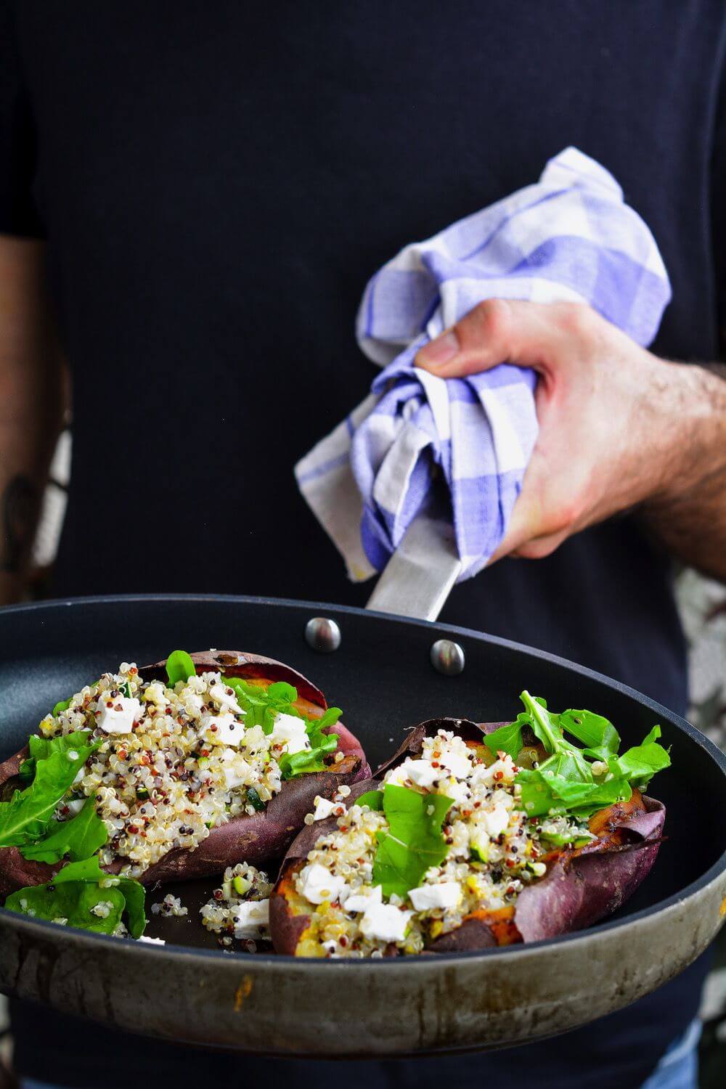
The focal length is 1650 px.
(1) For this image, determine the depth of the baked sweet potato at pixel (534, 905). Say it as you would aloud.
Solution: Twenty-three inches.
(2) Where along the depth axis is the pan handle at pixel (419, 572), counting from the camera? Say it as you would aloud.
Solution: Thirty inches.
(3) Give me the range from the camera to the blue and white checkered towel at pixel (491, 405). Say it as you would aloud.
Solution: Thirty-one inches.
(4) What depth does the camera see point (651, 172) at? Say it as you would aloud.
Solution: Forty-one inches.
(5) Depth of point (75, 577) from the viewer? Say it as you would aloud.
Solution: Forty-three inches.
